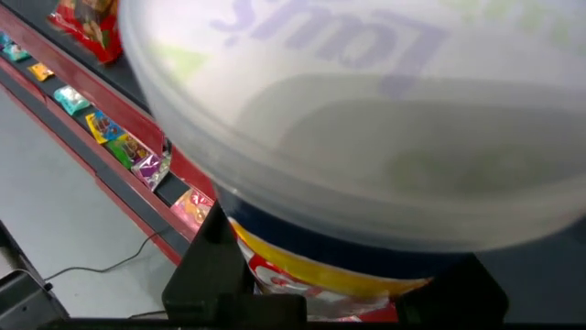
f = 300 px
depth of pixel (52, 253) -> roughly 115.3 centimetres
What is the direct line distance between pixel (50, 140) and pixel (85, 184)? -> roughly 34.0 centimetres
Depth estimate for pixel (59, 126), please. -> roughly 137.3 centimetres
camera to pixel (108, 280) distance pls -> roughly 110.7 centimetres
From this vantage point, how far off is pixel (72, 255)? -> roughly 115.1 centimetres
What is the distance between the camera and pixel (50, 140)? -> roughly 141.3 centimetres
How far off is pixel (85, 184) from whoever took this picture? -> roughly 129.4 centimetres
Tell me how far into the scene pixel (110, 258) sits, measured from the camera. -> roughly 114.0 centimetres
